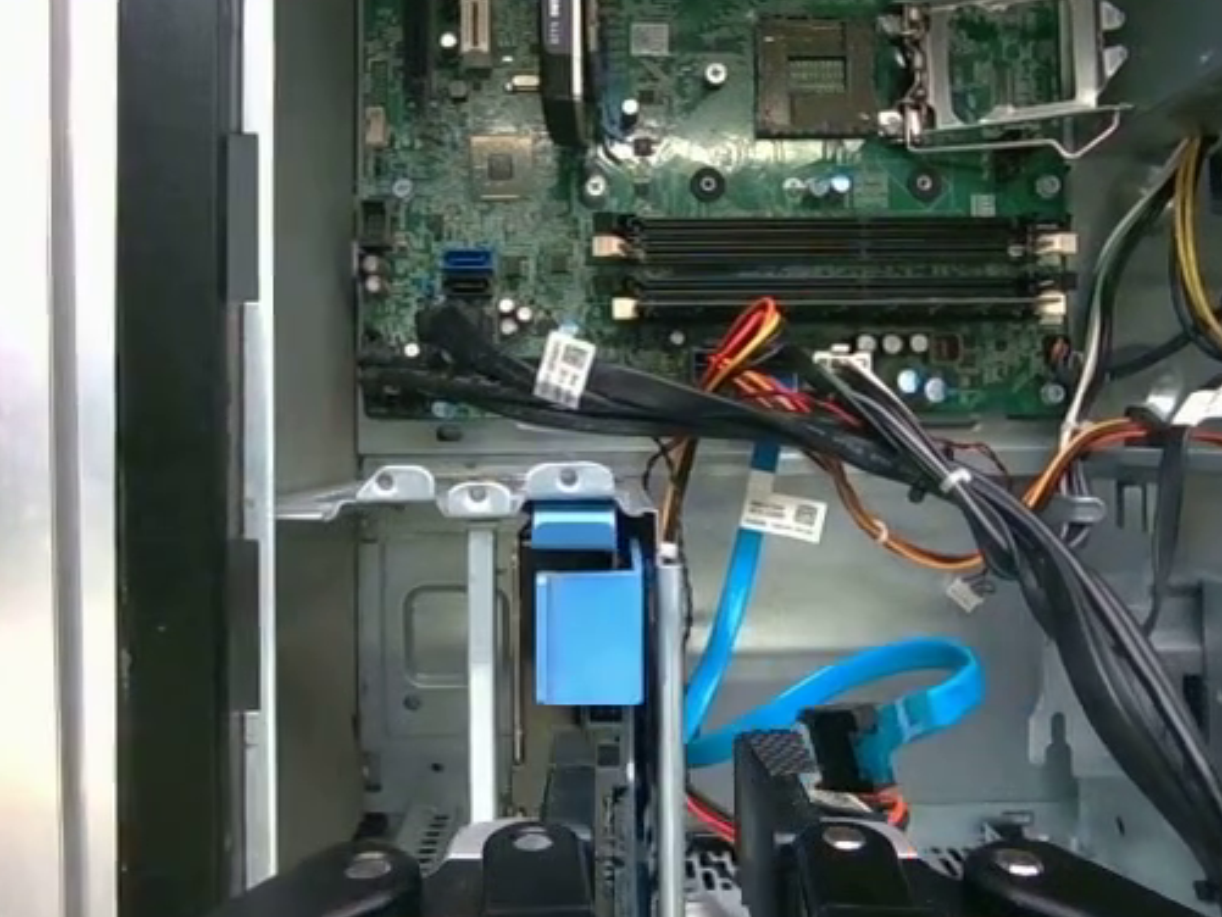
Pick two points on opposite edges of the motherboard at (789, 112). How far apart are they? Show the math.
Actual span: about 22.5 cm
Edge pixels: (359, 112), (1032, 112)
Apparent span = 1032 - 359 = 673 px
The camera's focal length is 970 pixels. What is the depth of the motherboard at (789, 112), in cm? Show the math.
Distance from the camera = focal length * actual span / apparent span = 970 * 22.5 / 673 = 32.4 cm
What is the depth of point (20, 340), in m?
0.35
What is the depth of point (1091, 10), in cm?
31.1
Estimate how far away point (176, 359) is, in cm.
17.4
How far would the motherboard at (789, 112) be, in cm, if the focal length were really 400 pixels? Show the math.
Distance from the camera = focal length * actual span / apparent span = 400 * 22.5 / 673 = 13.4 cm
